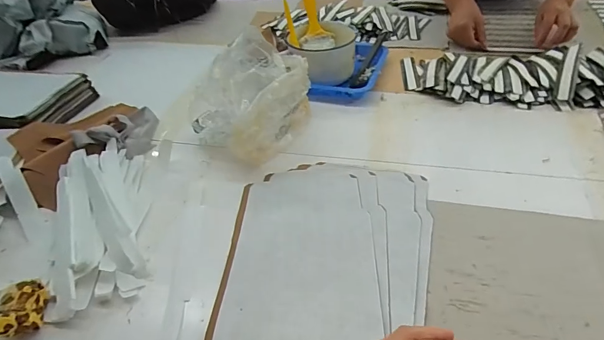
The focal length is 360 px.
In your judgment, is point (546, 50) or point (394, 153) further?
point (546, 50)

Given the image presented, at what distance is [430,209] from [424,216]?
0.02m

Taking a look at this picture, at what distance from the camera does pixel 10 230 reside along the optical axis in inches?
19.40

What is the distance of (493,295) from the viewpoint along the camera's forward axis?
39.9cm

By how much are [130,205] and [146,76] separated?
1.437 feet

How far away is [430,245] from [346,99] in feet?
1.12

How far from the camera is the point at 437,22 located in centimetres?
89.9

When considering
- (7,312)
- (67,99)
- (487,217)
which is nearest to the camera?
(7,312)

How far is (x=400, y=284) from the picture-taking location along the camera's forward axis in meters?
0.41

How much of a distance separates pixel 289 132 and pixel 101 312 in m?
0.37

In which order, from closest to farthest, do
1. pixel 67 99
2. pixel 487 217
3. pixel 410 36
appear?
pixel 487 217, pixel 67 99, pixel 410 36

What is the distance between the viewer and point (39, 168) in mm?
550

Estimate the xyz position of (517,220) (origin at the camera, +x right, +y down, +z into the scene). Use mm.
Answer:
(280, 65, 471)

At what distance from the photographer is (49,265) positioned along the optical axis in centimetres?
45.1

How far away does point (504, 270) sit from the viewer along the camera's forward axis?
1.380ft

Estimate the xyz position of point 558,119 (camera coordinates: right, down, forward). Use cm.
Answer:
(42.7, -8.5, 60.4)

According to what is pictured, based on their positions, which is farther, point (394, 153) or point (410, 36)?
point (410, 36)

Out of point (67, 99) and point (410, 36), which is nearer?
point (67, 99)

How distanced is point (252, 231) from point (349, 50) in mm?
427

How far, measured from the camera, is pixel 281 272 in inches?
16.69

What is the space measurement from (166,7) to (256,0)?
0.884 ft

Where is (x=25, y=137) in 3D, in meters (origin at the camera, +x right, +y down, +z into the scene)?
(-0.445, -0.052, 0.582)

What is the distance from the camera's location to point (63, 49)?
2.824 ft
